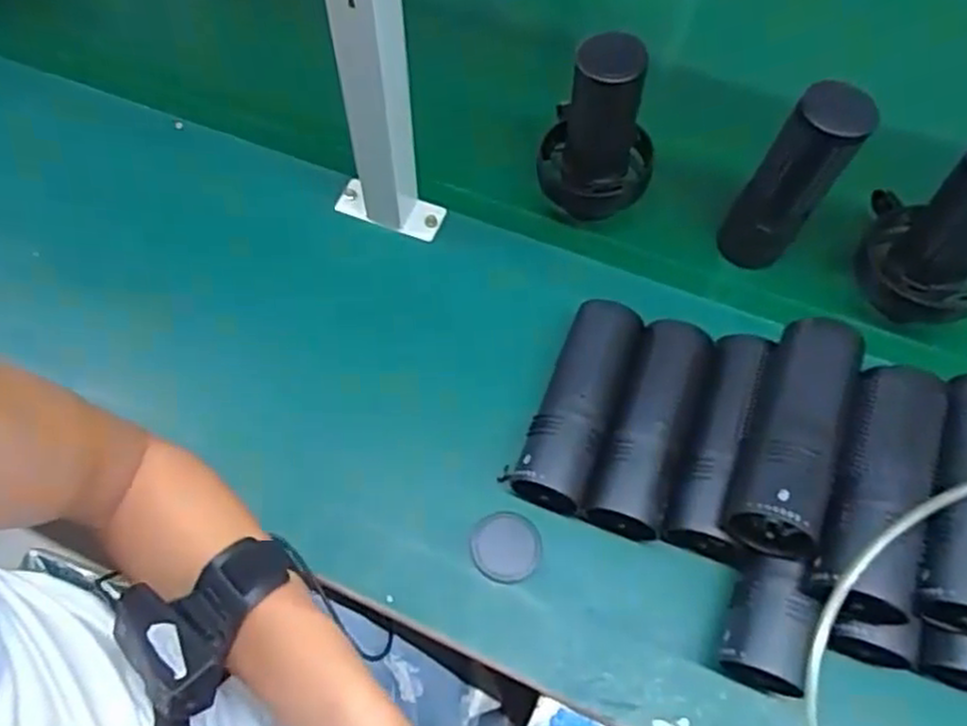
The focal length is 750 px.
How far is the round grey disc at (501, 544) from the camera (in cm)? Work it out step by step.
Opposite edges: (506, 511), (506, 586)
True size ≈ 5.6 cm
Size in pixels = 586 − 511 = 75 px
Distance from the camera = focal length × true size / size in pixels = 750 × 5.6 / 75 = 56.0 cm
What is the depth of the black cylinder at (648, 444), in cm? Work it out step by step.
Opposite edges: (680, 321), (617, 534)
True size ≈ 17.1 cm
Size in pixels = √((680 − 617)² + (534 − 321)²) = 222 px
Distance from the camera = focal length × true size / size in pixels = 750 × 17.1 / 222 = 57.8 cm
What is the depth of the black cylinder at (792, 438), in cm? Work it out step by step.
Opposite edges: (823, 318), (763, 554)
True size ≈ 16.7 cm
Size in pixels = √((823 − 763)² + (554 − 318)²) = 244 px
Distance from the camera = focal length × true size / size in pixels = 750 × 16.7 / 244 = 51.3 cm
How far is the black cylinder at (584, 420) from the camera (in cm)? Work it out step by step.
Opposite edges: (618, 303), (537, 505)
True size ≈ 17.0 cm
Size in pixels = √((618 − 537)² + (505 − 303)²) = 218 px
Distance from the camera = focal length × true size / size in pixels = 750 × 17.0 / 218 = 58.5 cm
